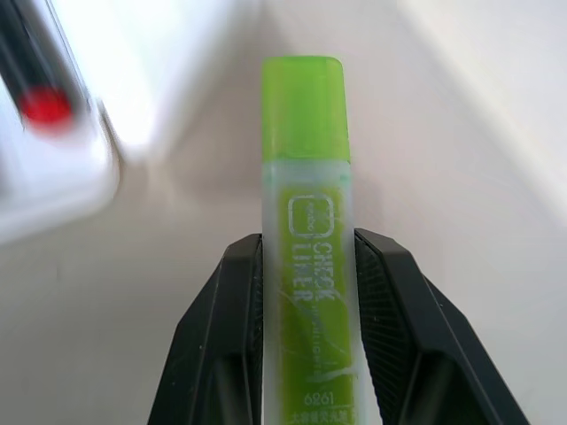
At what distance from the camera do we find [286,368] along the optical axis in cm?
8.0

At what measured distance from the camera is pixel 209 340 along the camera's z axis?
61 mm

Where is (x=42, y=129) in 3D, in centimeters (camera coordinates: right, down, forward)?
(-9.5, -3.3, 14.0)

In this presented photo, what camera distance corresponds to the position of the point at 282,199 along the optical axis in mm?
88

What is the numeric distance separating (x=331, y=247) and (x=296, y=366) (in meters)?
0.029

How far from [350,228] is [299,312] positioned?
0.024 meters

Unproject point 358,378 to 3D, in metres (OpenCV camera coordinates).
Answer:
(0.019, 0.039, 0.081)

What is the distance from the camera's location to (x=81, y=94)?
5.79 inches

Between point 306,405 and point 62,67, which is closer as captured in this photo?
point 306,405

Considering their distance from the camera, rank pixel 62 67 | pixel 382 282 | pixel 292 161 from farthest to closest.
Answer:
pixel 62 67 → pixel 292 161 → pixel 382 282

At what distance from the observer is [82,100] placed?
0.147 metres

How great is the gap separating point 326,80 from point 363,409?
0.084 meters

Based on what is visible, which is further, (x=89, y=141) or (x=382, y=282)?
(x=89, y=141)

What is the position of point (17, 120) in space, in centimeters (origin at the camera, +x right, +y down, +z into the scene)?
(-10.6, -3.7, 14.0)

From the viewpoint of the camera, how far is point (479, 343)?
0.061 metres

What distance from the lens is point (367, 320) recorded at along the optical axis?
0.079 meters

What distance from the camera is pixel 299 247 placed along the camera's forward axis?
0.085m

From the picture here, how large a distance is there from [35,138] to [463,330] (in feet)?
0.529

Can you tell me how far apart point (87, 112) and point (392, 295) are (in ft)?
0.472

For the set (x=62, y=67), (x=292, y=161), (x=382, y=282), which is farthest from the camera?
(x=62, y=67)

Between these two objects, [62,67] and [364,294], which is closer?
[364,294]

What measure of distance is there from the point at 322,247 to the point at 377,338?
2.4cm

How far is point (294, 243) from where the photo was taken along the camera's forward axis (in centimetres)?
8.5
